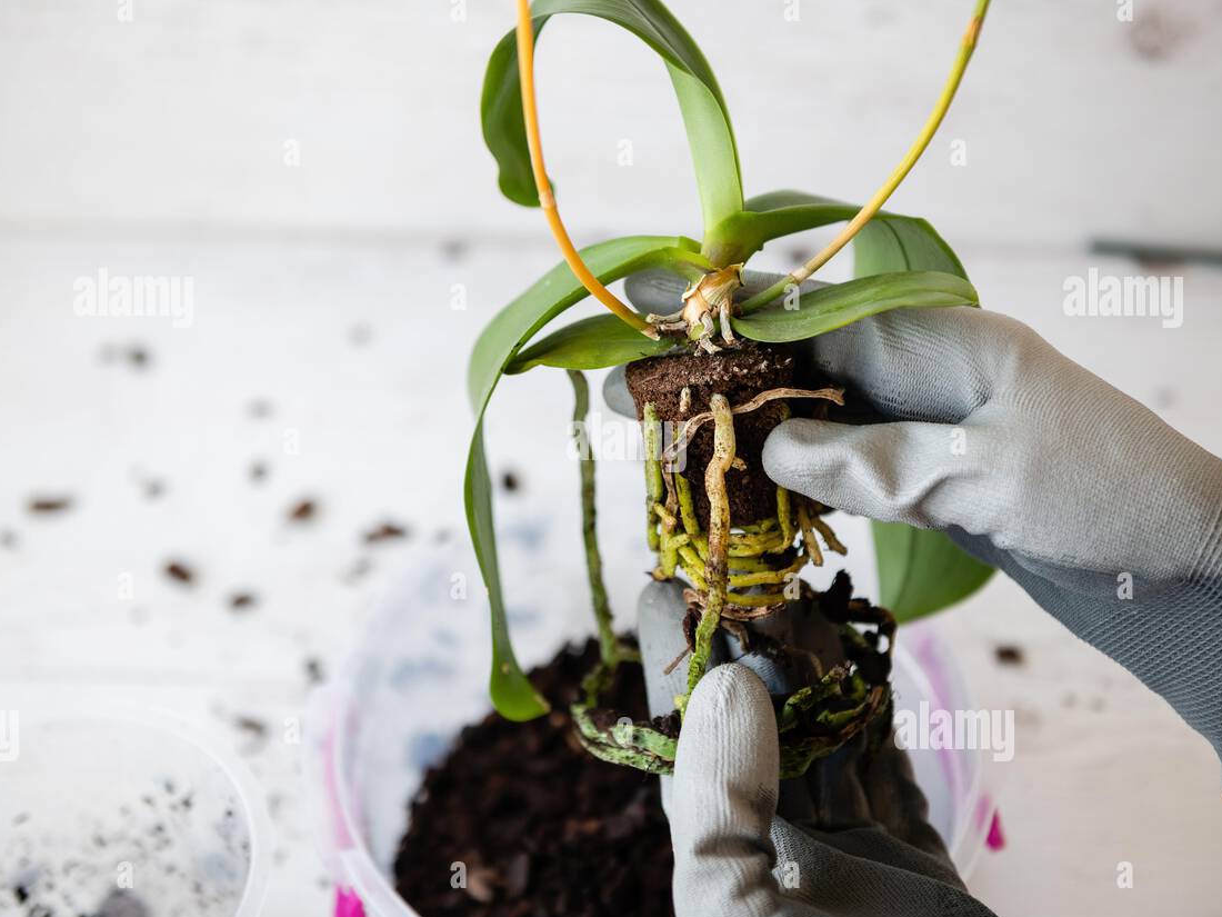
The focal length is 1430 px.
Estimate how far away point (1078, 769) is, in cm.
54.8
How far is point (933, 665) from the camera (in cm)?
51.9
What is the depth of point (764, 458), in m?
0.38
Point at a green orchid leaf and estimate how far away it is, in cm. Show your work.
Location: (482, 385)
Opposite edges: (496, 705), (582, 250)
Apparent span = sqrt((582 - 496)^2 + (705 - 250)^2) = 463 px
Real span ≈ 12.6 cm
Depth = focal length * real span / apparent span = 1430 * 12.6 / 463 = 38.9 cm
